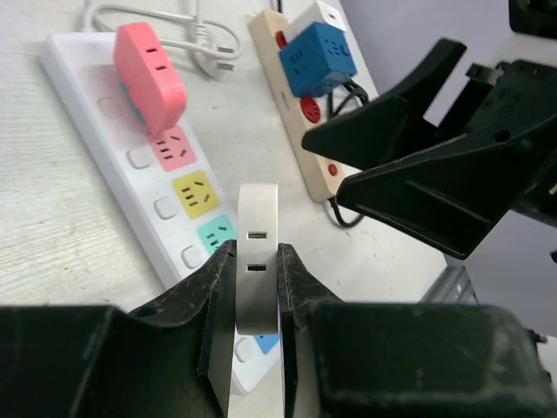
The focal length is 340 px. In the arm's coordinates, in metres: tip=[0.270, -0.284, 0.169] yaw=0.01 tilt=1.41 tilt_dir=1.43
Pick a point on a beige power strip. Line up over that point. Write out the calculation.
Beige power strip: pixel (324, 174)
Going straight down, the gripper lands at: (124, 301)
Error right in the picture ~ 0.188 m
Error up in the picture ~ 0.172 m
Picture right, in the arm's axes = (cos(yaw), sin(yaw)) = (cos(0.01), sin(0.01)) = (1.000, 0.010)
Picture up, in the arm's axes = (-sin(yaw), cos(yaw)) = (-0.010, 1.000)
Move = error right * picture right + error up * picture up = 0.188 * (1.000, 0.010) + 0.172 * (-0.010, 1.000) = (0.186, 0.174) m
New position = tip + move = (0.270, -0.284) + (0.186, 0.174) = (0.456, -0.110) m
Length of the move = sqrt(0.186**2 + 0.174**2) = 0.255 m
Lined up already (within 0.02 m)? 0.255 >= 0.02, so no
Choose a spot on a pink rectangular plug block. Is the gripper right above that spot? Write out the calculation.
Pink rectangular plug block: pixel (148, 73)
Going straight down, the gripper lands at: (124, 301)
Error right in the picture ~ -0.046 m (measured in the arm's xy plane; from this camera angle, the point appears right of the landing spot)
Error up in the picture ~ 0.123 m
Picture right, in the arm's axes = (cos(yaw), sin(yaw)) = (cos(0.01), sin(0.01)) = (1.000, 0.010)
Picture up, in the arm's axes = (-sin(yaw), cos(yaw)) = (-0.010, 1.000)
Move = error right * picture right + error up * picture up = -0.046 * (1.000, 0.010) + 0.123 * (-0.010, 1.000) = (-0.047, 0.123) m
New position = tip + move = (0.270, -0.284) + (-0.047, 0.123) = (0.223, -0.161) m
Length of the move = sqrt((-0.047)**2 + 0.123**2) = 0.132 m
Lined up (within 0.02 m)? 0.132 >= 0.02, so no
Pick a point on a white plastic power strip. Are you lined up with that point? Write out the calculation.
White plastic power strip: pixel (178, 232)
Going straight down, the gripper lands at: (124, 301)
Error right in the picture ~ 0.018 m
Error up in the picture ~ 0.050 m
Picture right, in the arm's axes = (cos(yaw), sin(yaw)) = (cos(0.01), sin(0.01)) = (1.000, 0.010)
Picture up, in the arm's axes = (-sin(yaw), cos(yaw)) = (-0.010, 1.000)
Move = error right * picture right + error up * picture up = 0.018 * (1.000, 0.010) + 0.050 * (-0.010, 1.000) = (0.017, 0.050) m
New position = tip + move = (0.270, -0.284) + (0.017, 0.050) = (0.287, -0.234) m
Length of the move = sqrt(0.017**2 + 0.050**2) = 0.053 m
Lined up (within 0.02 m)? 0.053 >= 0.02, so no
